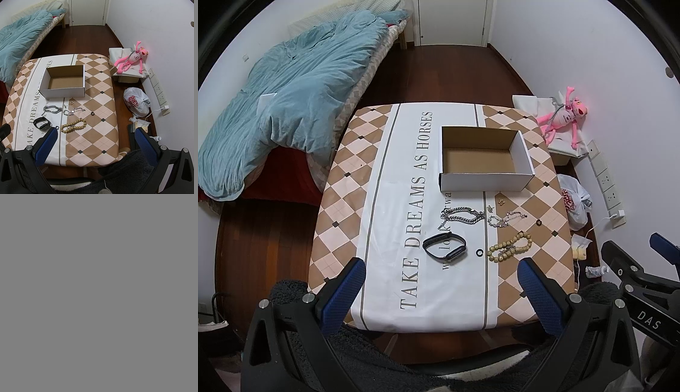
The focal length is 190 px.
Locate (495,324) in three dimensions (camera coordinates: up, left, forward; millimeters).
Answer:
(-228, -107, 280)

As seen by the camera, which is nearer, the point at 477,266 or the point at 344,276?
the point at 344,276

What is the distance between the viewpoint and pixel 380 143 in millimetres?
446

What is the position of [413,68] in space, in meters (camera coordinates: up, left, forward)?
(1.284, 0.236, 1.434)

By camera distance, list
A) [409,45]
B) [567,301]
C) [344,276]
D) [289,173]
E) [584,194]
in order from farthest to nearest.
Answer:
[409,45] → [584,194] → [289,173] → [344,276] → [567,301]

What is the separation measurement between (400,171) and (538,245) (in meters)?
0.342

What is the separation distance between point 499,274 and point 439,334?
491mm

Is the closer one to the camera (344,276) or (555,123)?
(344,276)

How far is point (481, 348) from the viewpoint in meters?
0.571

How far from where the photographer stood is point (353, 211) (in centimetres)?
37.0

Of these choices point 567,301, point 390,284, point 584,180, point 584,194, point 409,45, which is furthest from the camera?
point 409,45

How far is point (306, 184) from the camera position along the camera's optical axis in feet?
1.711

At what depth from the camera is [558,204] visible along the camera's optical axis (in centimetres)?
37.8

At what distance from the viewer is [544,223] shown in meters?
0.360

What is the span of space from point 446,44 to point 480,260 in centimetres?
264.0

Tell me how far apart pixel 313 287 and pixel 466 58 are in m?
2.238

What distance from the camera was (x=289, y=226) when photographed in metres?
0.782

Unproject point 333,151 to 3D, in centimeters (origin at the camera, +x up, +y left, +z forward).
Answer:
(15.6, 32.5, 49.1)

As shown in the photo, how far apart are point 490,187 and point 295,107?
0.558 metres

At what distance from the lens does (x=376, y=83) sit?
1320 mm

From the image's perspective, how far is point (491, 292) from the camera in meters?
0.306

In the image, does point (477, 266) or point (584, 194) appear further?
point (584, 194)

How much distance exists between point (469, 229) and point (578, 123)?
0.967 m
